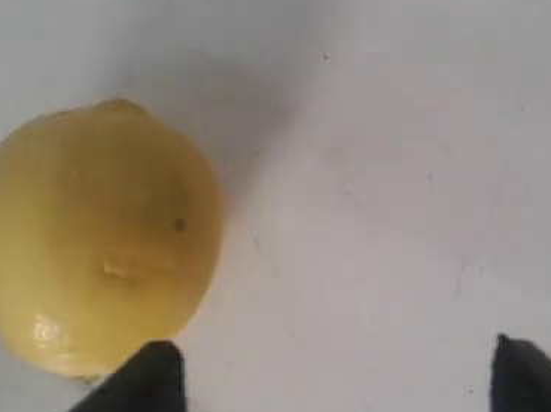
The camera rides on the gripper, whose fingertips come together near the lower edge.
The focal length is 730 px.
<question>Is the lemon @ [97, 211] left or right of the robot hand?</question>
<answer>Left</answer>
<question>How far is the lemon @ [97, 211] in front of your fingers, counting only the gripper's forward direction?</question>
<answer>About 4.0 cm</answer>
